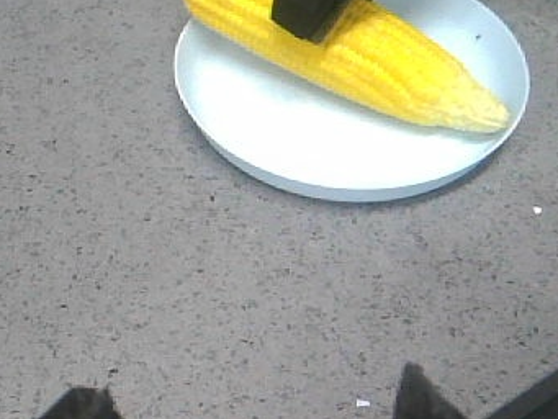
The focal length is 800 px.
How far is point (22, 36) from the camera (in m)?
0.465
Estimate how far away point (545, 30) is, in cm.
47.2
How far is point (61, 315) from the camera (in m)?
0.346
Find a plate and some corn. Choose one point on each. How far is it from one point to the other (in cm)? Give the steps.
Plate: pixel (311, 143), depth ≈ 40.4 cm
Corn: pixel (377, 59), depth ≈ 38.7 cm
Offset across the image ≈ 4.8 cm
Depth offset = 40.4 - 38.7 = 1.7 cm
Straight-line distance = √(offset across the image² + depth offset²) = √(4.8² + 1.7²) = 5.1 cm
